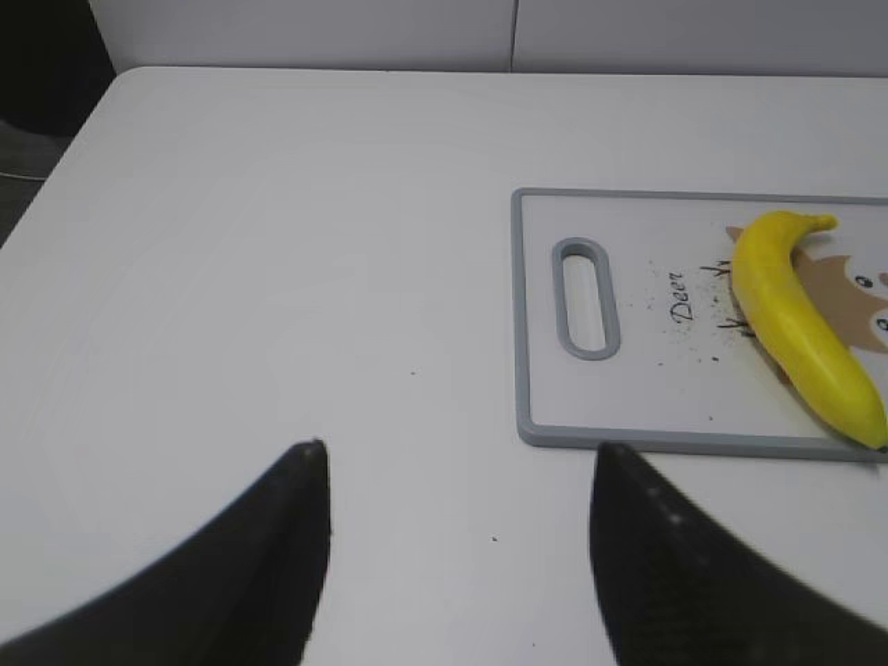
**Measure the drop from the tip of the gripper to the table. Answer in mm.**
I'd estimate 233 mm.

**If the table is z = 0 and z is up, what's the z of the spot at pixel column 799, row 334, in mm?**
Its height is 38 mm.

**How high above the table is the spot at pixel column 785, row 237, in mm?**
Its height is 36 mm.

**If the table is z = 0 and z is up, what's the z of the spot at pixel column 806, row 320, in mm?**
Its height is 40 mm.

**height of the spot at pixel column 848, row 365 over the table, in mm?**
It's 40 mm up.

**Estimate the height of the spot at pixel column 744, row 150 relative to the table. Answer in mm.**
It's 0 mm up.

